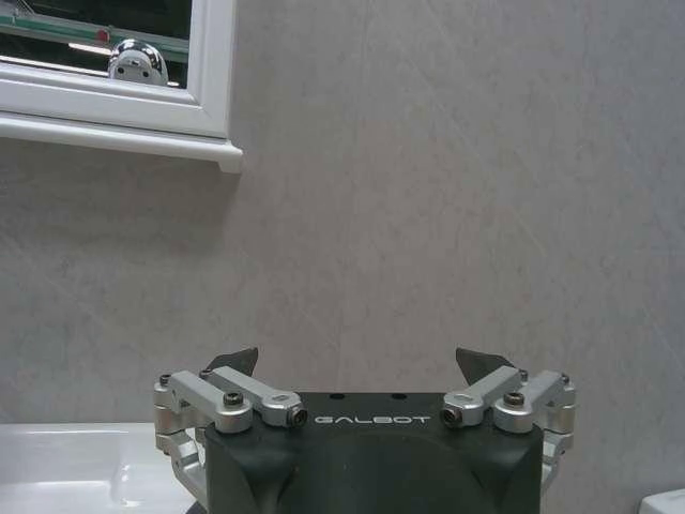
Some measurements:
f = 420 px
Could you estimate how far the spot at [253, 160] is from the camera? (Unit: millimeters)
About 562 mm
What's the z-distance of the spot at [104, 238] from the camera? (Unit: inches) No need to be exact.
About 21 in
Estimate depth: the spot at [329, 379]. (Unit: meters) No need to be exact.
About 0.61 m
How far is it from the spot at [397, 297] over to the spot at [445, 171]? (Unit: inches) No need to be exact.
About 8 in
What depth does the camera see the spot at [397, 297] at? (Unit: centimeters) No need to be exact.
About 63 cm
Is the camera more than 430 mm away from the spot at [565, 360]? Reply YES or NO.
YES
